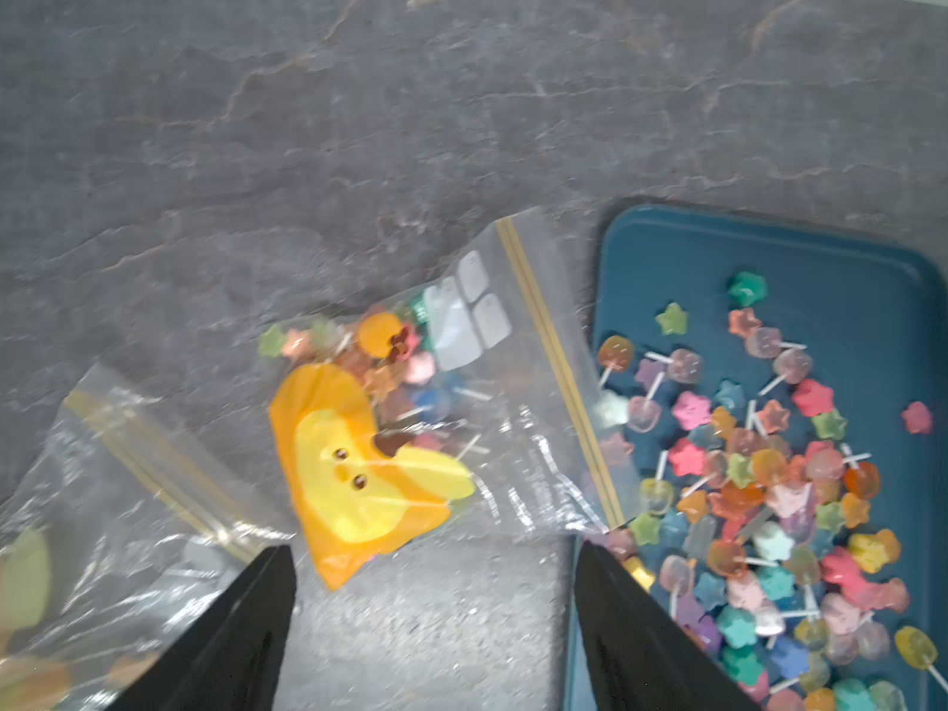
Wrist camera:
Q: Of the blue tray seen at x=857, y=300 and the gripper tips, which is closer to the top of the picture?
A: The blue tray seen at x=857, y=300
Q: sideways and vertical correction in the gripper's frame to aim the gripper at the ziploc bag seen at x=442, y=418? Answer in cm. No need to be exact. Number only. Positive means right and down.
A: (1, 6)
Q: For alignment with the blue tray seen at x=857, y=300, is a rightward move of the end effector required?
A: Yes
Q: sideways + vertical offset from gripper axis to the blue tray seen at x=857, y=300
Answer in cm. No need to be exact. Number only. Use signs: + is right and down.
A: (33, 2)
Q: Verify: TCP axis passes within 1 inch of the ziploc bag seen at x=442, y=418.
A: No
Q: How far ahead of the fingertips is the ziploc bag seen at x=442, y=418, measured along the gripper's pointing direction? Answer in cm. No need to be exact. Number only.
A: 13
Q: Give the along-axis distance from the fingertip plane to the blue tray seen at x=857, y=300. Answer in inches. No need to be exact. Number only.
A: 9
